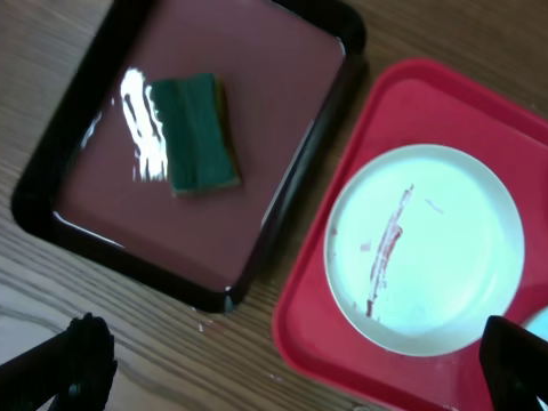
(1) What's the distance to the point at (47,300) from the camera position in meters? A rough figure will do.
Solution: 0.32
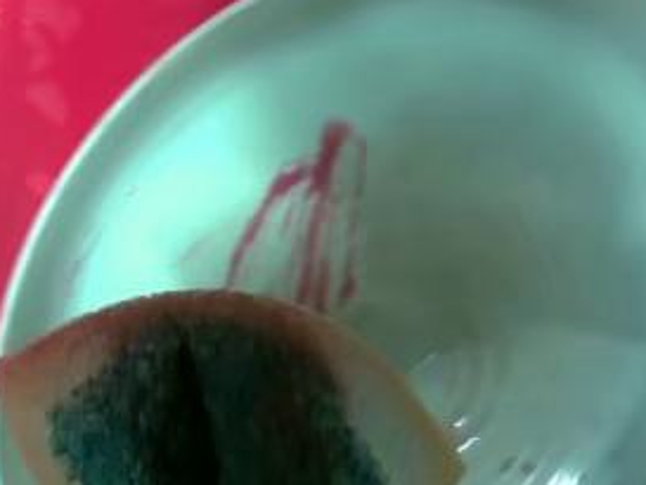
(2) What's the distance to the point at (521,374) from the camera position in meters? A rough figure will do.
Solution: 0.19
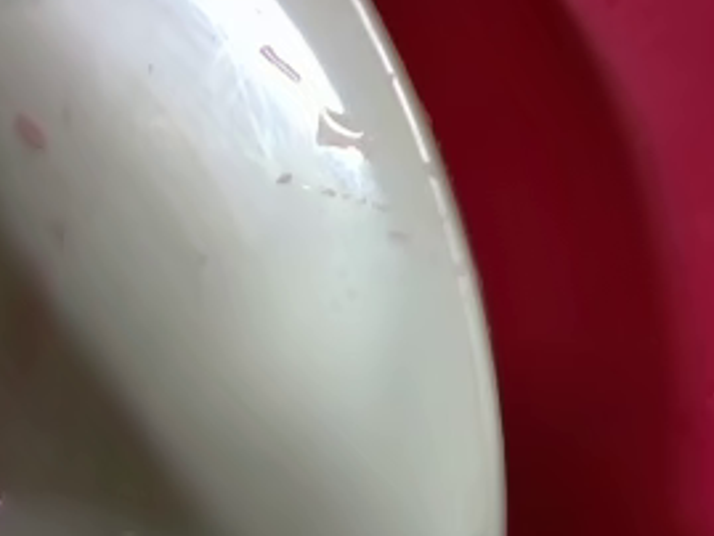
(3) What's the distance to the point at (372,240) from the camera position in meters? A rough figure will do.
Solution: 0.10
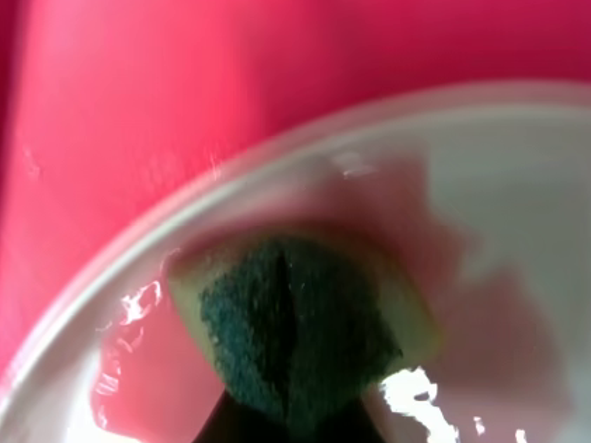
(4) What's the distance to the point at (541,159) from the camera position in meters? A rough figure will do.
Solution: 0.08
